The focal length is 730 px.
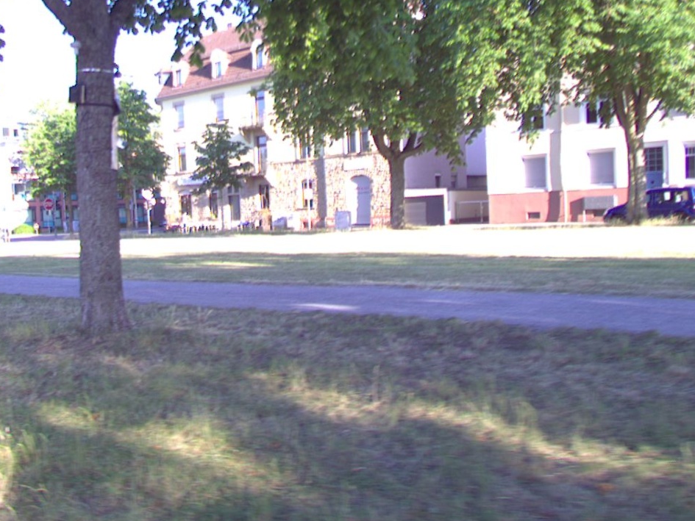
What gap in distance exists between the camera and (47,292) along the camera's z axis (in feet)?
40.7

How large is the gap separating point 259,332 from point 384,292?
10.8 ft

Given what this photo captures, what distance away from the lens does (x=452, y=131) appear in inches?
1296

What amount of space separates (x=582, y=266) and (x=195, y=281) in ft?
24.7

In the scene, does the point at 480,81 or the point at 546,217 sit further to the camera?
the point at 546,217

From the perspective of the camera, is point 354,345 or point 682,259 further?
point 682,259

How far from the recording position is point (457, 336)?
685cm

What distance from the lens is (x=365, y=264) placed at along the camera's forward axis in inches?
705

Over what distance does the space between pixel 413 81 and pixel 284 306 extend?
3.70 m

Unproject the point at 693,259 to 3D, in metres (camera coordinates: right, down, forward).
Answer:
(6.93, -0.04, 15.90)

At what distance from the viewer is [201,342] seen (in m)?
6.95

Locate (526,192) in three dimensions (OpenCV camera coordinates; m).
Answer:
(10.33, -3.87, 44.55)

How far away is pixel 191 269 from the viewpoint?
17.9m

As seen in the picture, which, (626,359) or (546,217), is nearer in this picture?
(626,359)

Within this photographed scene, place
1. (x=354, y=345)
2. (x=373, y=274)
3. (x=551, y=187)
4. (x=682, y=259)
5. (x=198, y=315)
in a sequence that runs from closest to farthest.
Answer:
(x=354, y=345) → (x=198, y=315) → (x=373, y=274) → (x=682, y=259) → (x=551, y=187)

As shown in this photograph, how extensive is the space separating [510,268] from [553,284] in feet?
11.7

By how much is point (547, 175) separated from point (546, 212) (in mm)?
2045

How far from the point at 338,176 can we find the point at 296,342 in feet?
147

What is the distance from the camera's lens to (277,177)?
54.7 meters

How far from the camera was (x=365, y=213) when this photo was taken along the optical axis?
166ft

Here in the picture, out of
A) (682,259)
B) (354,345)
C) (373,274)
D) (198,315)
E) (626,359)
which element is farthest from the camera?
(682,259)

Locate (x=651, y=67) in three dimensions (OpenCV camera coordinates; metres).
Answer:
(10.51, -6.56, 27.00)

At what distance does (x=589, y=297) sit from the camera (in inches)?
352
